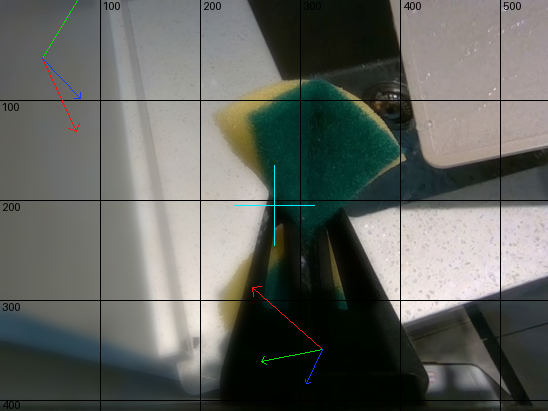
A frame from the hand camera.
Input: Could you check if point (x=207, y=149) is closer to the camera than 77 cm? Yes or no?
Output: Yes.
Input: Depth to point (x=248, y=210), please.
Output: The camera is separated from point (x=248, y=210) by 34.8 cm.
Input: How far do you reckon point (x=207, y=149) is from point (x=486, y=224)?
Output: Measured point to point, point (x=207, y=149) and point (x=486, y=224) are 27.4 cm apart.
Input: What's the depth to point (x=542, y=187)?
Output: Point (x=542, y=187) has a depth from the camera of 35.2 cm.
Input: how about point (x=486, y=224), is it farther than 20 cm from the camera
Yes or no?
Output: Yes.
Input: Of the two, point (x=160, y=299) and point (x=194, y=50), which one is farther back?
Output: Looking at point (x=160, y=299) and point (x=194, y=50), the one further back is point (x=194, y=50).
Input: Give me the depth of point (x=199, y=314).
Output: The z-distance from the camera to point (x=199, y=314) is 30.3 cm.
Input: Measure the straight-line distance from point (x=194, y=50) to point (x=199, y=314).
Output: Straight-line distance, point (x=194, y=50) to point (x=199, y=314): 32.5 cm.
